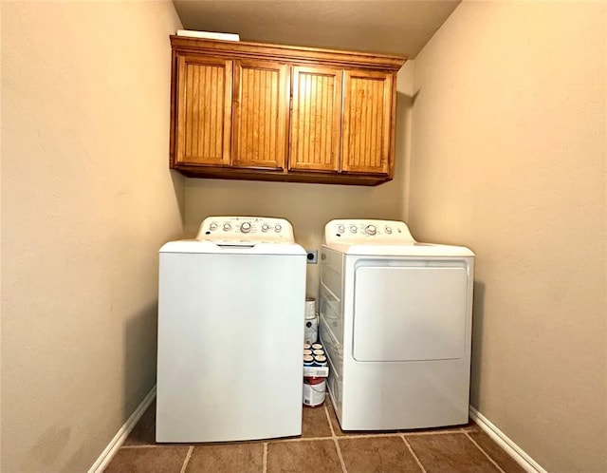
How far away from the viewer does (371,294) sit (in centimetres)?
124

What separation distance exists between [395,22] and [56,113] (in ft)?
6.31

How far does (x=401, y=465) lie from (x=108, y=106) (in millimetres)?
1839

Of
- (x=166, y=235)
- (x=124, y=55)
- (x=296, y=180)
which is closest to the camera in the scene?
(x=124, y=55)

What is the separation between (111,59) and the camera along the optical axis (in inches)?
42.0

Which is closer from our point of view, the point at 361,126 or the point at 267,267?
the point at 267,267

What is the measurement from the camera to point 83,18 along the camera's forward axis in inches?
35.9

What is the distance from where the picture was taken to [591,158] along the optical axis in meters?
0.91

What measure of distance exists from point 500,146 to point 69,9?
1.73m

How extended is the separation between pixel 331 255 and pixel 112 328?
1.09 meters

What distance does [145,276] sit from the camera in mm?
1411

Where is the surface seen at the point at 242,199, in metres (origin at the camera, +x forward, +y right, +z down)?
(2.15, -0.48, -0.29)

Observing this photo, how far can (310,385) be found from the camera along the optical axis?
148 cm

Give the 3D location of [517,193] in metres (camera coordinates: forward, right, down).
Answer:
(1.18, 0.92, -0.19)

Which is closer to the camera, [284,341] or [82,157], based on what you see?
[82,157]

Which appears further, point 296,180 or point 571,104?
point 296,180

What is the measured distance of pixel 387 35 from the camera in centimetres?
189

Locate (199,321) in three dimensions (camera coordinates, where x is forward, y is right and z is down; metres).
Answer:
(1.14, -0.43, 0.35)

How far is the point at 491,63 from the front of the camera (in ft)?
4.43

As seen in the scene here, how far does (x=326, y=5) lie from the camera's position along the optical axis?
1.61 metres

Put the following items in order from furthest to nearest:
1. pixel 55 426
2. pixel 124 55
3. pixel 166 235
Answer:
1. pixel 166 235
2. pixel 124 55
3. pixel 55 426

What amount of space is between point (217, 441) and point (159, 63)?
192 centimetres

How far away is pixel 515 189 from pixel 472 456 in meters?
1.15
